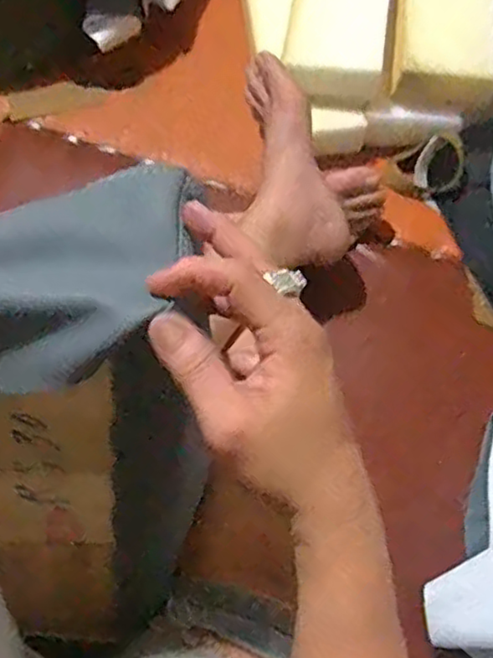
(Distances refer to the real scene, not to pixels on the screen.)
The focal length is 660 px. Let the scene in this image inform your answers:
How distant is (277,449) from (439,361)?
541mm

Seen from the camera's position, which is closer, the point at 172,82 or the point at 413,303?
the point at 413,303

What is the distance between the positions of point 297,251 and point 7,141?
1.533 feet

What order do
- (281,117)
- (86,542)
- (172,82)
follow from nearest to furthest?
(86,542), (281,117), (172,82)

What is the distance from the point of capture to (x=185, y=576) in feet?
1.625

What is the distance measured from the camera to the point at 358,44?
879 mm

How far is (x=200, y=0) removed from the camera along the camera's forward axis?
97.3 centimetres

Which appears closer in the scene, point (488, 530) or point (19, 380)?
point (19, 380)

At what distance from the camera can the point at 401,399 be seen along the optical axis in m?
0.779

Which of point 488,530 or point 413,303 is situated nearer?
point 488,530

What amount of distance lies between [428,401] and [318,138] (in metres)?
0.357

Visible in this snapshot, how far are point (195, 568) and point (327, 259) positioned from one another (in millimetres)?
382

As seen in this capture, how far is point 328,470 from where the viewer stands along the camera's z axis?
0.304m

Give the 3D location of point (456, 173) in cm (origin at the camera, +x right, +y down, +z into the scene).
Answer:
(26.1, -19.1, 84.7)

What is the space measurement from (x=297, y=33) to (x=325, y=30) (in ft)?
0.137

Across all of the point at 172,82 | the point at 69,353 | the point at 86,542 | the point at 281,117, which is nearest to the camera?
the point at 69,353

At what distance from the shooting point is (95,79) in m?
0.915

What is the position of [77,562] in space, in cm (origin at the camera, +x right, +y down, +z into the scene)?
(-12.1, 16.8, 46.4)

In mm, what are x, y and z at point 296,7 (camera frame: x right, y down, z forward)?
(62, -399, 851)

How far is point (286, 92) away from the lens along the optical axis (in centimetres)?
73.9

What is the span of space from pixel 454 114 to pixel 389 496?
18.23 inches

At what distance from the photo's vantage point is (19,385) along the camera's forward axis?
329 millimetres

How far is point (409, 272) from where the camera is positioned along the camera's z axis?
0.830m
